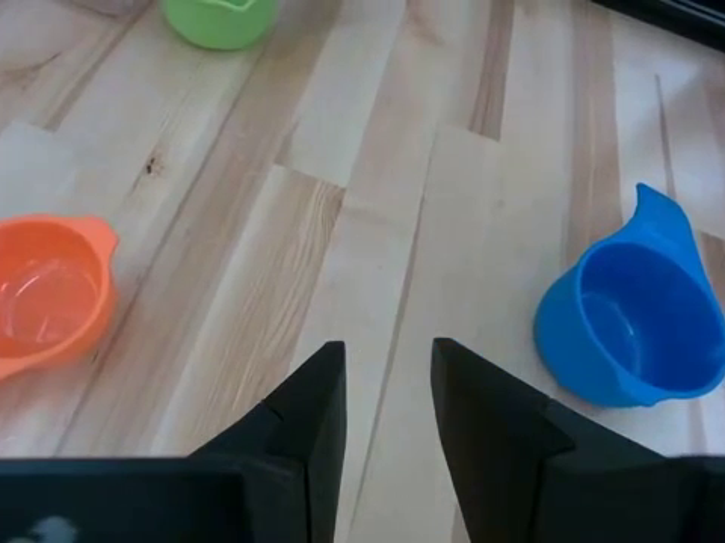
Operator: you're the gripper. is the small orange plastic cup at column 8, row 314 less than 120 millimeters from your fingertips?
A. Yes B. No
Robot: B
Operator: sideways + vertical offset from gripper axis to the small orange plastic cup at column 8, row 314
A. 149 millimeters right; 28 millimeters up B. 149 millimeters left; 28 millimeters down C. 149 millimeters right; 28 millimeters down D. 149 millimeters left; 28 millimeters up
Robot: B
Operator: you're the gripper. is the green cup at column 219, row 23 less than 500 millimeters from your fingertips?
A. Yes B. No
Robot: A
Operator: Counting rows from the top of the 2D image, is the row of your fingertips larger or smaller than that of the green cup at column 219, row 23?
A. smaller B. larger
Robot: B
